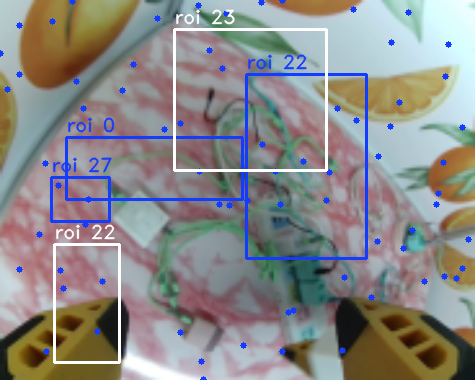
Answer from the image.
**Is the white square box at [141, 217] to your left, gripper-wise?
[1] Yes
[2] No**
[1]

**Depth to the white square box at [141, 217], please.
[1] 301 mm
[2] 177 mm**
[1]

